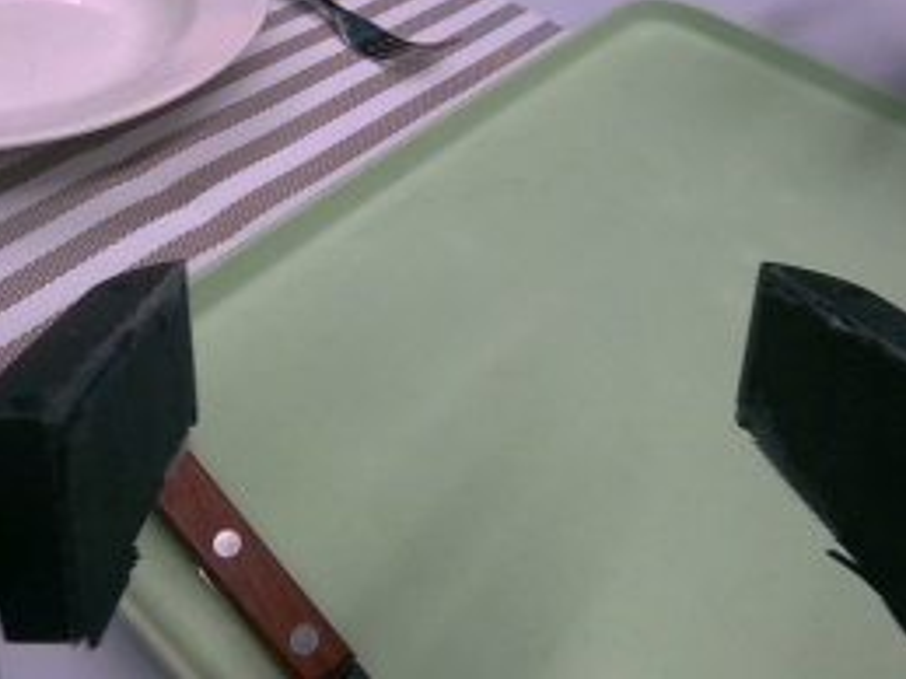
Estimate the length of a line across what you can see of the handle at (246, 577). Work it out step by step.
Physical size ≈ 1.1 cm
Endpoints: (227, 593), (270, 558)
Apparent size = √((270 − 227)² + (593 − 558)²) = 55 px
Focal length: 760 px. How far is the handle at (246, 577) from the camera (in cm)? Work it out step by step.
Depth = focal length × physical size ÷ apparent size = 760 × 1.1 ÷ 55 = 15.2 cm
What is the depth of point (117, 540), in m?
0.074
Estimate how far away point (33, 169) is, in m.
0.265
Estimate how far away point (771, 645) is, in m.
0.179
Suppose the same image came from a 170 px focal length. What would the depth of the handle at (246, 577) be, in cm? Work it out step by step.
Depth = focal length × physical size ÷ apparent size = 170 × 1.1 ÷ 55 = 3.4 cm
